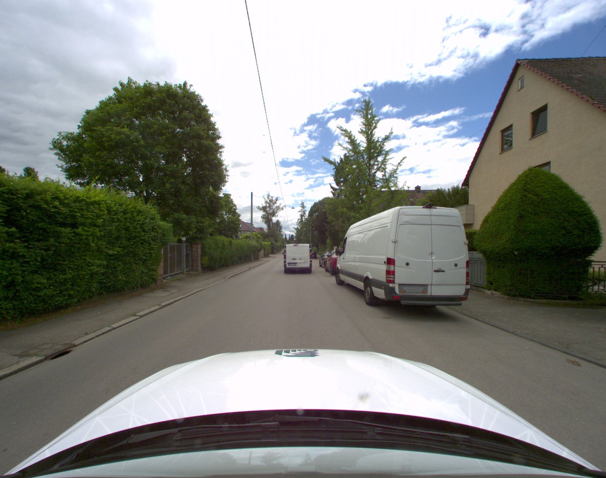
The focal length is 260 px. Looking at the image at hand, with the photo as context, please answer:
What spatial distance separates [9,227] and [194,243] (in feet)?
34.7

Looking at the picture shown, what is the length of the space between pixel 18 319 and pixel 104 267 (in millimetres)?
2304

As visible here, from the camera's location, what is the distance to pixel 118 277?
803 centimetres

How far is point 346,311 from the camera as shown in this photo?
645 centimetres

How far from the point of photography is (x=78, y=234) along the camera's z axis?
6.33m

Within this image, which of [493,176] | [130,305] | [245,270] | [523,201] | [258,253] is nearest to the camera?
[130,305]

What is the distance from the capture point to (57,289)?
589 cm

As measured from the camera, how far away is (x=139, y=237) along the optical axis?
8859 millimetres

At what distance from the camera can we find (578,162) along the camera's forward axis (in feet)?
39.3

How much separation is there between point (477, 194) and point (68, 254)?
21.9m

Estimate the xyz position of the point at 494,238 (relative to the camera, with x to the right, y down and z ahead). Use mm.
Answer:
(5721, -13, 8221)

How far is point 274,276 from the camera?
601 inches

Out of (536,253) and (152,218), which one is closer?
(536,253)

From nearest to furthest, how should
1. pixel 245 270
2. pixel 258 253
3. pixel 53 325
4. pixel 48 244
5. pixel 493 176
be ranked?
1. pixel 53 325
2. pixel 48 244
3. pixel 493 176
4. pixel 245 270
5. pixel 258 253

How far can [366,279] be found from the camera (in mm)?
7810

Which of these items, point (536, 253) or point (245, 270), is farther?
point (245, 270)

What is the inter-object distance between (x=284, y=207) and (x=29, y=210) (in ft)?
234

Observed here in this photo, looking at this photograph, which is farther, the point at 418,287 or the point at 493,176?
the point at 493,176

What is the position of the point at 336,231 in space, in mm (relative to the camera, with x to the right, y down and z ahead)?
(4971, -1194, 41758)

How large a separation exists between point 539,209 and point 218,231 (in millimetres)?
34704

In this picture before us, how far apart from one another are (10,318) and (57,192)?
2.82 metres

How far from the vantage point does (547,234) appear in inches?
289

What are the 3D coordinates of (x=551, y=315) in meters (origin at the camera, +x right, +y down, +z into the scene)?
(5.50, 1.69, 6.08)
